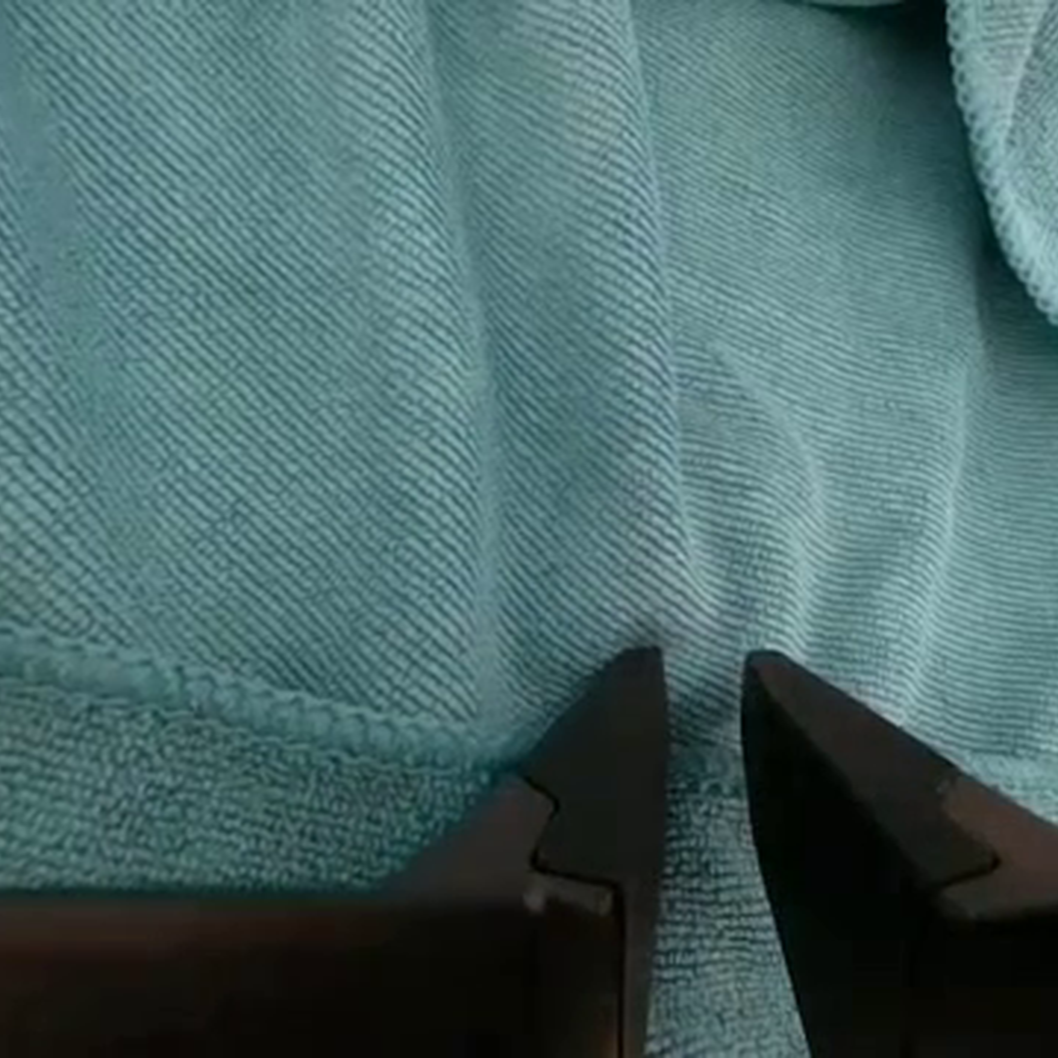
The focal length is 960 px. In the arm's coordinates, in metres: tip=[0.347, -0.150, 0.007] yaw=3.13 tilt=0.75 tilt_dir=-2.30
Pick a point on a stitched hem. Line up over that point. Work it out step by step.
Stitched hem: at (119, 662)
Spot straight below the gripper: (679, 705)
Offset right in the image ≈ -0.060 m
Offset up in the image ≈ 0.003 m
Image right, in the arm's axes = (cos(yaw), sin(yaw)) = (cos(3.13), sin(3.13)) = (-1.000, 0.012)
Image up, in the arm's axes = (-sin(yaw), cos(yaw)) = (-0.012, -1.000)
Move = offset right × image right + offset up × image up = -0.060 × (-1.000, 0.012) + 0.003 × (-0.012, -1.000) = (0.060, -0.004) m
Goal = tip + move = (0.347, -0.150) + (0.060, -0.004) = (0.407, -0.154) m
Length of the move = √(0.060² + (-0.004)²) = 0.060 m
Lined up already (within 0.02 m)? 0.060 ≥ 0.02, so no
